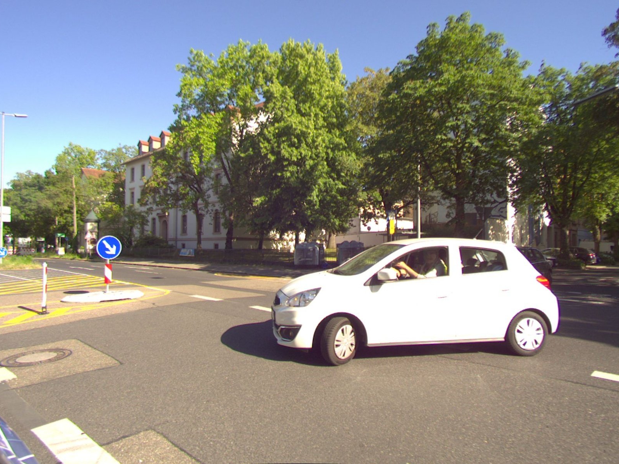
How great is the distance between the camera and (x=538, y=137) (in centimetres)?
1449

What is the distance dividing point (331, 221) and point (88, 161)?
228 ft

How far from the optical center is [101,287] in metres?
11.5

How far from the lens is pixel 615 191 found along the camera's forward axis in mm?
35025

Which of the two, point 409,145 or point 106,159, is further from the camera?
point 106,159

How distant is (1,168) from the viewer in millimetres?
22282

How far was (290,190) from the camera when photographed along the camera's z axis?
25.7 meters

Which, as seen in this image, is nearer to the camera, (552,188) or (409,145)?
(409,145)

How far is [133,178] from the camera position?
56520mm

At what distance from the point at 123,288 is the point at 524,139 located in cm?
1552

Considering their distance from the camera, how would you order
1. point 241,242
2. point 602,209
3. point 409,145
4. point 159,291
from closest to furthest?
1. point 159,291
2. point 409,145
3. point 602,209
4. point 241,242

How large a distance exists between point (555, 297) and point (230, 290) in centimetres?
861

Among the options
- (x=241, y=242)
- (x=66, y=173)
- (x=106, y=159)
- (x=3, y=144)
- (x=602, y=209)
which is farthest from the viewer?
(x=106, y=159)

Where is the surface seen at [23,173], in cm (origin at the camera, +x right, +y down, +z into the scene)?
(-5490, -1095, 7288)

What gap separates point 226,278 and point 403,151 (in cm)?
933

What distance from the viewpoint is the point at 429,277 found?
15.5 ft

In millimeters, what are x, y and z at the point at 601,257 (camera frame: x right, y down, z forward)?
(28608, 2422, 38452)

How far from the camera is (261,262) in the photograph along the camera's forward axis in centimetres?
2661

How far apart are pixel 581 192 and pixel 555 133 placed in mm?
20114

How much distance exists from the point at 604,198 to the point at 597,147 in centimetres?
693

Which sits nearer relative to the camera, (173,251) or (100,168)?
(173,251)

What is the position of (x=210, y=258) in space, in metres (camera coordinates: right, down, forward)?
(-8.22, 2.09, 31.71)

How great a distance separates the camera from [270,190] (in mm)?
26591
